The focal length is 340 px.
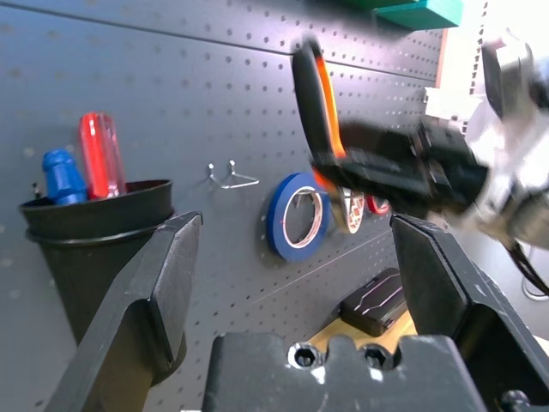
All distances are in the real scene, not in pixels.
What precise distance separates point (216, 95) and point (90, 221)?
0.631 ft

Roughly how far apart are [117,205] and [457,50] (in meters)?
0.83

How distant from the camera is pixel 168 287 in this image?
0.09 m

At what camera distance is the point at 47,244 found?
172 mm

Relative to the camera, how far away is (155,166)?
0.29m

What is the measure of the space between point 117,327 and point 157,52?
25.7 cm

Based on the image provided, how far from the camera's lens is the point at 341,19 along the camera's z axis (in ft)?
1.43

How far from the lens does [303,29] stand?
387 mm

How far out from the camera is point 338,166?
0.769 feet

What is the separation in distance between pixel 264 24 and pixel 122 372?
1.157 feet

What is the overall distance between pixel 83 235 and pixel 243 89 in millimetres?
226

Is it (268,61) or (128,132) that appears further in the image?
(268,61)

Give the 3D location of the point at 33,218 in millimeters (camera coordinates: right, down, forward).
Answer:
(-123, 7, 173)

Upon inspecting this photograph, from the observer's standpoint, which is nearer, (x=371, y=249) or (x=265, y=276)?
(x=265, y=276)

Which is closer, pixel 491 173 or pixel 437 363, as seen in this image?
pixel 437 363

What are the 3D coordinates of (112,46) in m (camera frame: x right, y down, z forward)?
(-0.118, -0.117, 0.248)

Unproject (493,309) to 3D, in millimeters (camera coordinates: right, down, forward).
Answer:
(49, 23, 73)

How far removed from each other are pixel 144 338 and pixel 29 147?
204 millimetres

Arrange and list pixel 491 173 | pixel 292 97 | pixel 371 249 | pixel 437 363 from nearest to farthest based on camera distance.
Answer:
pixel 437 363, pixel 491 173, pixel 292 97, pixel 371 249

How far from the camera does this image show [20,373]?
0.806 ft

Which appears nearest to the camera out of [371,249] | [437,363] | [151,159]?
[437,363]

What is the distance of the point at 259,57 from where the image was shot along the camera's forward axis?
1.144 feet

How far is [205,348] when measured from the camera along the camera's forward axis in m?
0.37
